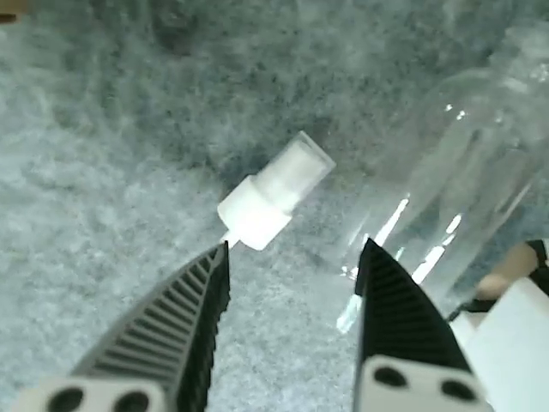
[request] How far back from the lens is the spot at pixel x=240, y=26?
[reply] Roughly 0.127 m.
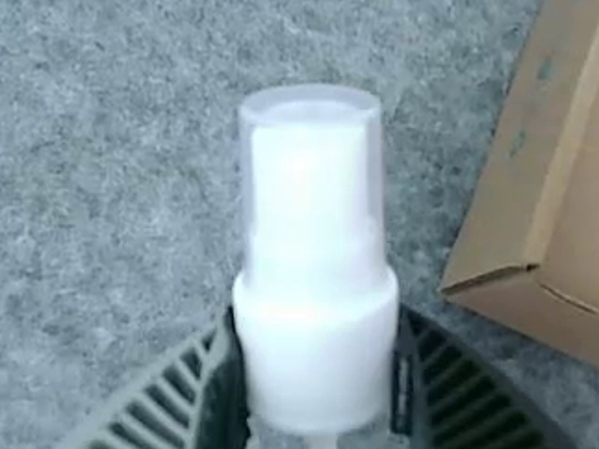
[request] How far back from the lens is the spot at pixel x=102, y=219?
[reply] Roughly 0.216 m.
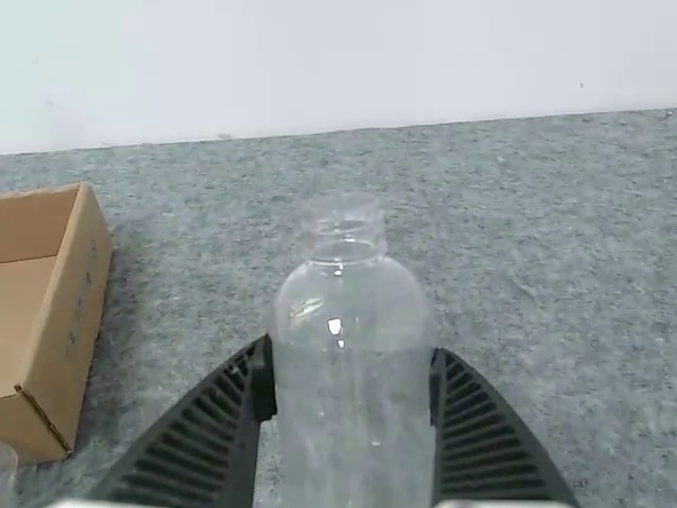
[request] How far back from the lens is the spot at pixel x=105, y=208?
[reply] Roughly 0.395 m.
